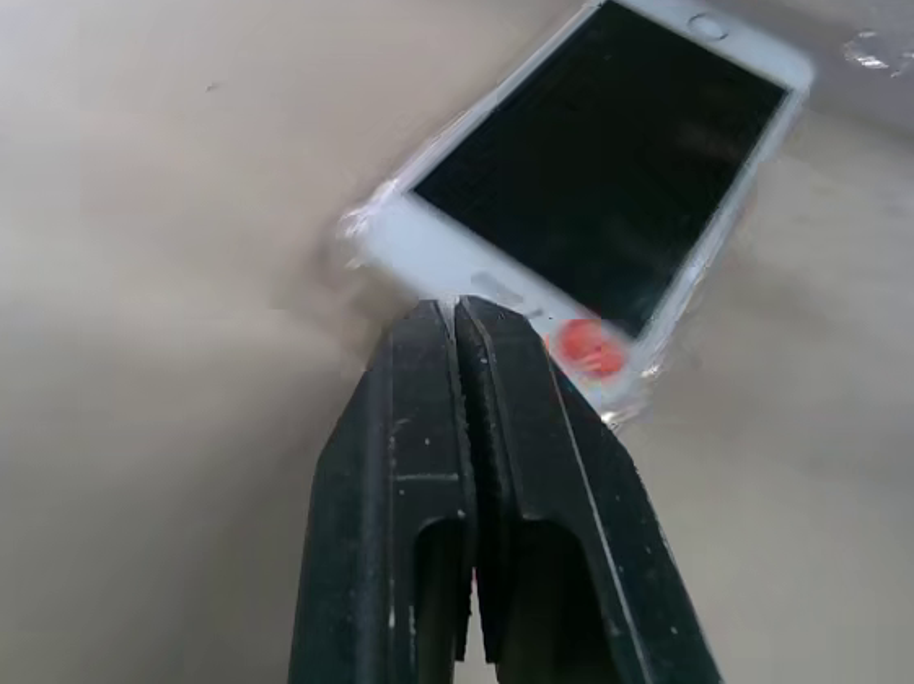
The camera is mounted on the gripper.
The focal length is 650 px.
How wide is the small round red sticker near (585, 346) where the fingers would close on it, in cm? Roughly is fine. 1 centimeter
